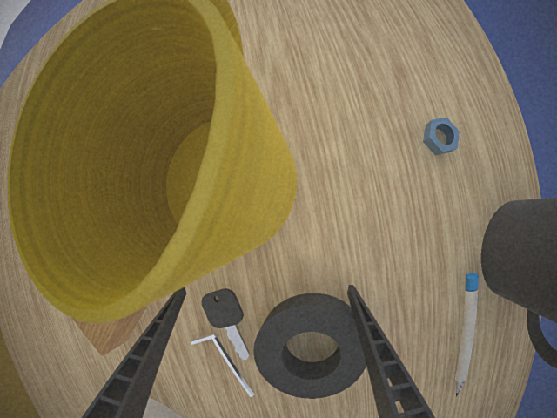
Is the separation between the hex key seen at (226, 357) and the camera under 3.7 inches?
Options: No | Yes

No

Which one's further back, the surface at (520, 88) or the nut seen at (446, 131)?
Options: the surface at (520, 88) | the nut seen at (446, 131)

the surface at (520, 88)

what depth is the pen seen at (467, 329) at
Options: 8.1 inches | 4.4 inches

4.4 inches

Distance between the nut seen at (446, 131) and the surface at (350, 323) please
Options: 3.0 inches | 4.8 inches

4.8 inches

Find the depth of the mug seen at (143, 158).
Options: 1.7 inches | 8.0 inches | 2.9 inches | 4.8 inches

4.8 inches

